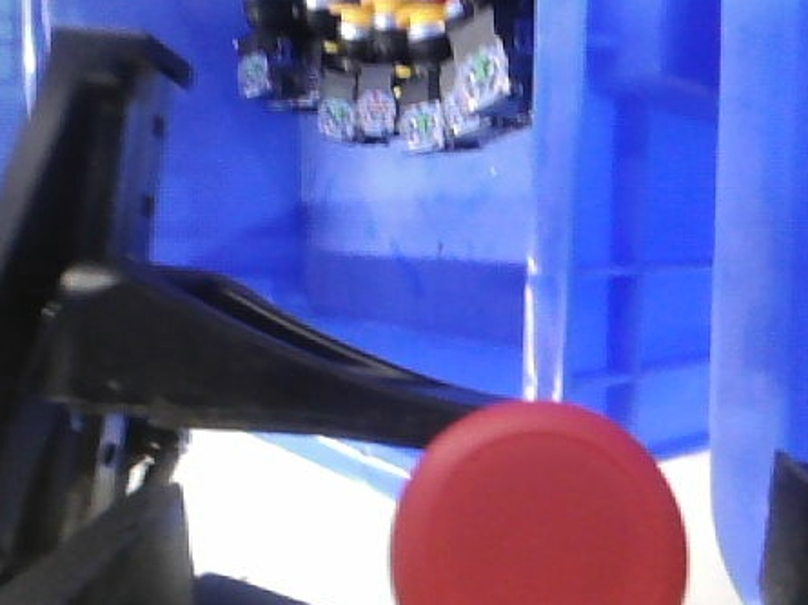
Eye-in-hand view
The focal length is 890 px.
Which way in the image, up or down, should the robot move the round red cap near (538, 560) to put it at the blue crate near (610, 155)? up
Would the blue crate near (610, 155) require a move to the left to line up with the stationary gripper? yes
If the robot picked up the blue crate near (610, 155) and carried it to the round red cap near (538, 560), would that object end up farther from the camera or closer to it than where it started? closer
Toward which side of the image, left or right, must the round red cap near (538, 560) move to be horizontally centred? left
